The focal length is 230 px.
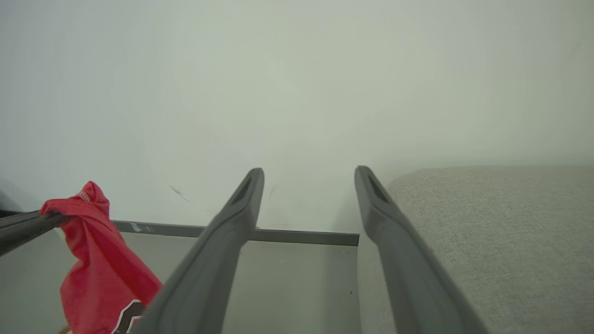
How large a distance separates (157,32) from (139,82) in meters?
0.112

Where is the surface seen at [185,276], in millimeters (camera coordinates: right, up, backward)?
(-30, -30, -61)

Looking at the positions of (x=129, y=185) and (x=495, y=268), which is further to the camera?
(x=129, y=185)

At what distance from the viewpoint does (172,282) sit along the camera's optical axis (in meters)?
0.060

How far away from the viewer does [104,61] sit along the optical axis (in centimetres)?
42.4

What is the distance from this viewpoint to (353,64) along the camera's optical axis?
0.365m

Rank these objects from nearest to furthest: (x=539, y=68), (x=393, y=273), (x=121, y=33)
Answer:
(x=393, y=273)
(x=539, y=68)
(x=121, y=33)

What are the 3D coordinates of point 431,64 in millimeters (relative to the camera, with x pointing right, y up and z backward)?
(205, 156, -349)

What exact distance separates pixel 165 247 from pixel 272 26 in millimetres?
663

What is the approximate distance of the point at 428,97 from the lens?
378mm

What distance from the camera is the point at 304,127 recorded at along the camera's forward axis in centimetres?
44.6

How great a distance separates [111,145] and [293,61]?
49.2 cm

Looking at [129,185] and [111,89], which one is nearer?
[111,89]

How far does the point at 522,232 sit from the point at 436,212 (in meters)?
0.072

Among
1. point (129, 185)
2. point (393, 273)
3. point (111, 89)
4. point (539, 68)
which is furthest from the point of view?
point (129, 185)

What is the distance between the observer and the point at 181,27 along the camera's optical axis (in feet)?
1.215

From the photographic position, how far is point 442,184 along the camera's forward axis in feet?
0.950

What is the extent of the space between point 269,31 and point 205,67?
0.440ft

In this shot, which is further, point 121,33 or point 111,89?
point 111,89

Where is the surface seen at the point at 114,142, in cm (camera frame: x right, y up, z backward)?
(-43.9, 5.7, -54.0)

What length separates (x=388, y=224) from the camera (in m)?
0.075

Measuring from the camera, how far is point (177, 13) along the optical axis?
1.173 ft

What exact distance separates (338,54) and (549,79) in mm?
325
